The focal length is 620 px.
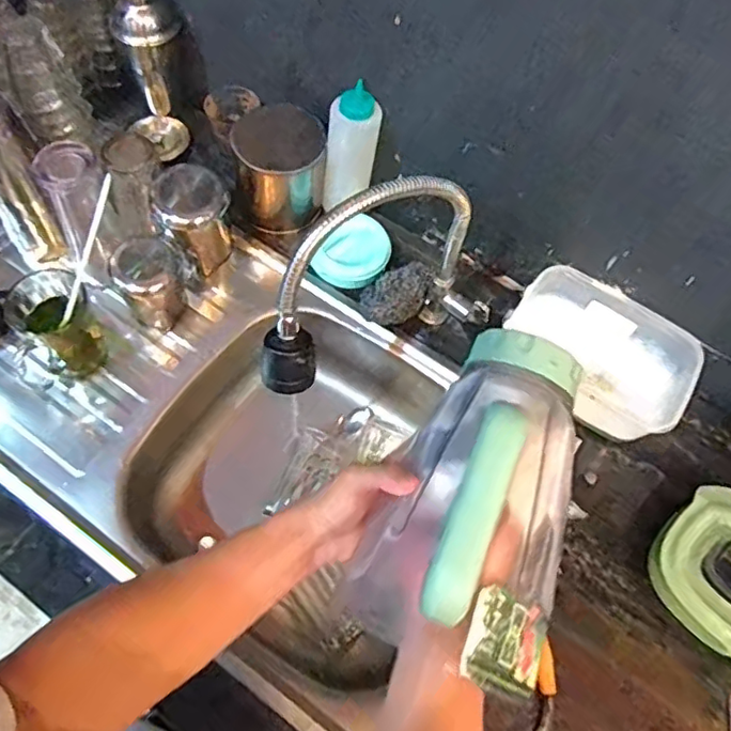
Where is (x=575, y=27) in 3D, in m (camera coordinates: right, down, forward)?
(0.180, -0.290, 0.509)

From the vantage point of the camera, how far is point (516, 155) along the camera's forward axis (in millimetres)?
646

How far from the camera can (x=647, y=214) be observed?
0.613m

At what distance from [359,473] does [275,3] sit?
56.9cm

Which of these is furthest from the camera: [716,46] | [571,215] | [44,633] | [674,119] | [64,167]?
[571,215]

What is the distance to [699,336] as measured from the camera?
69.2 cm

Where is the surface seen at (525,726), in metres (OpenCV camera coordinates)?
(0.145, 0.326, 0.599)

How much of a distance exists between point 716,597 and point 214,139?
0.824 meters

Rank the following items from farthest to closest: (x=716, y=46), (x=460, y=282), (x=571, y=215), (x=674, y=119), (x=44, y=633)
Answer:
(x=460, y=282) > (x=571, y=215) > (x=674, y=119) > (x=716, y=46) > (x=44, y=633)

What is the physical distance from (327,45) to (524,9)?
0.249 meters

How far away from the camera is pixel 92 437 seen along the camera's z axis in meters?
0.674

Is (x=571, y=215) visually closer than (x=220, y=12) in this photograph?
Yes

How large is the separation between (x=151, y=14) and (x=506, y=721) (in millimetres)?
875

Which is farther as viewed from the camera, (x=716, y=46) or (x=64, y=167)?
(x=64, y=167)

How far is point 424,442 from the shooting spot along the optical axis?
474 mm

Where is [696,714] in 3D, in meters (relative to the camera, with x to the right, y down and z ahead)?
(0.310, 0.325, 0.620)

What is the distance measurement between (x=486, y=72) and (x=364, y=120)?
153mm

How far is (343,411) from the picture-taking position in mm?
839

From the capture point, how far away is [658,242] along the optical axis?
24.89 inches

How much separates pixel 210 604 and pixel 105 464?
275 mm

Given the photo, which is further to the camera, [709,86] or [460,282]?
[460,282]

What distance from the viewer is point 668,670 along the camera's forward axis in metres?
0.626

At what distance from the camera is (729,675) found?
640 millimetres
